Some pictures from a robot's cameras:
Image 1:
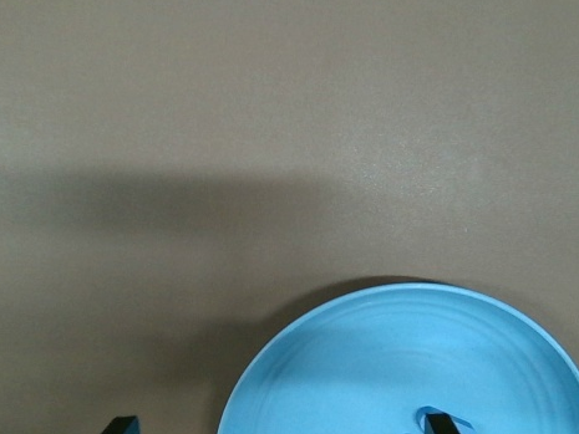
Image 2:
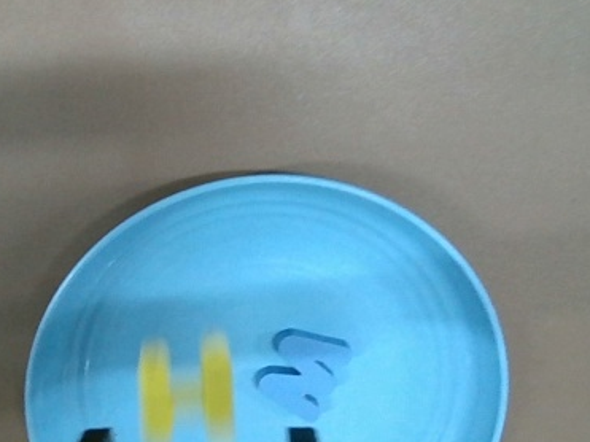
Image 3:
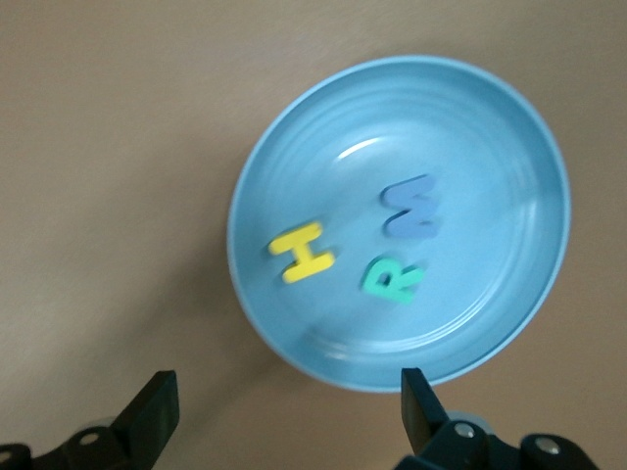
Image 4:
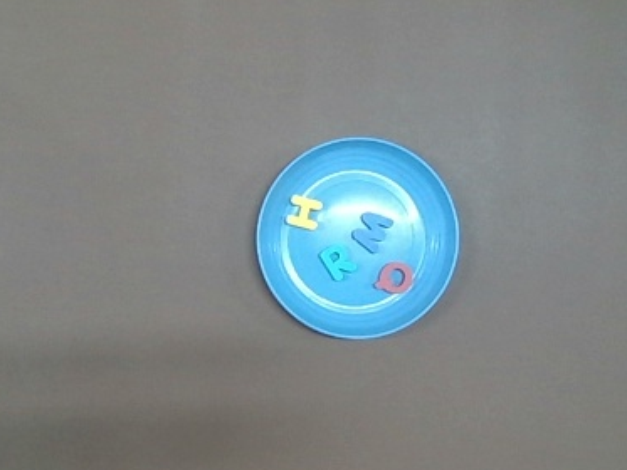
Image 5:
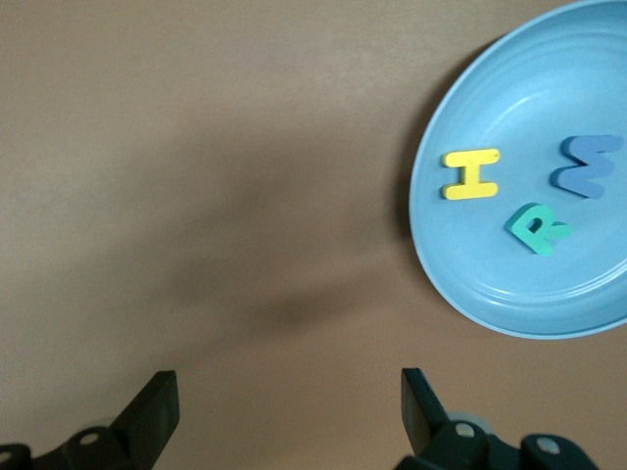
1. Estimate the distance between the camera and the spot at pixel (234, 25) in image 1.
I'd estimate 24.8 cm.
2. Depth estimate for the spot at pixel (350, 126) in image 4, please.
The spot at pixel (350, 126) in image 4 sits about 66.6 cm away.
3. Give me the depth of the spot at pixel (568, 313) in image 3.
I'd estimate 26.4 cm.
